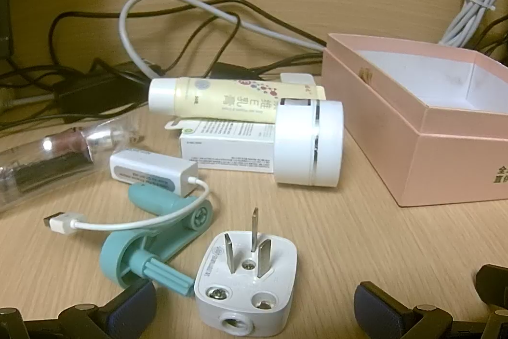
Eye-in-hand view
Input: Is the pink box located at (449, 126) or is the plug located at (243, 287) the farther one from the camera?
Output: The farther one is the pink box.
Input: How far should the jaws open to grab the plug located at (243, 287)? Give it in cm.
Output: That'd be about 3.9 cm.
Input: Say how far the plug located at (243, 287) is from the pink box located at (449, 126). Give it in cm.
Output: About 14.3 cm.
